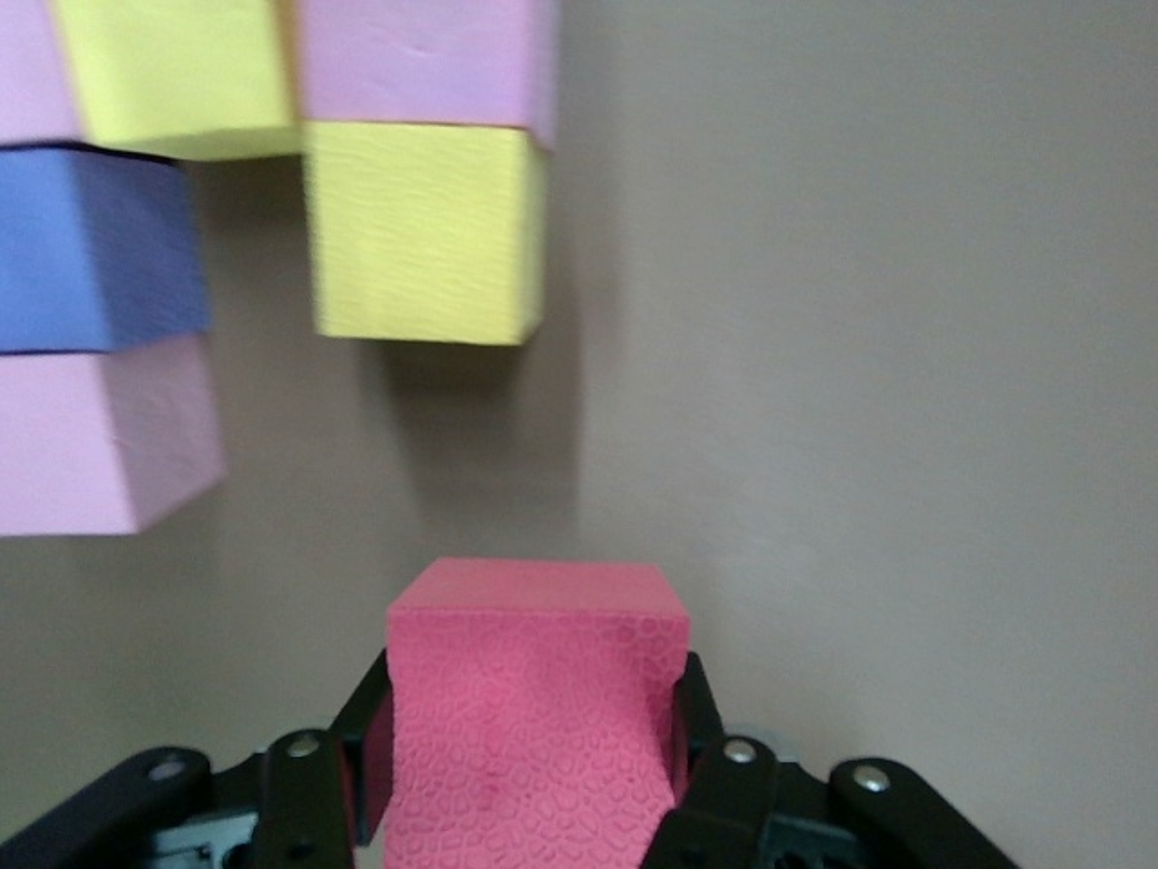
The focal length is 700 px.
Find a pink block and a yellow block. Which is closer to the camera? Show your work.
Pink block: at (111, 442), depth ≈ 21.8 cm
Yellow block: at (427, 216), depth ≈ 19.5 cm
Depths: 19.5 < 21.8
Closer to the camera: yellow block
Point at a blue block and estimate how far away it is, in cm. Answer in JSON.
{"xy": [98, 234], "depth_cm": 20.8}
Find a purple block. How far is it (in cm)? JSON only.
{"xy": [404, 62], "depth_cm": 18.6}
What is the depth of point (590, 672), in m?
0.138
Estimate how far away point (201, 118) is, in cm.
19.3
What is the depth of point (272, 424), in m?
0.276
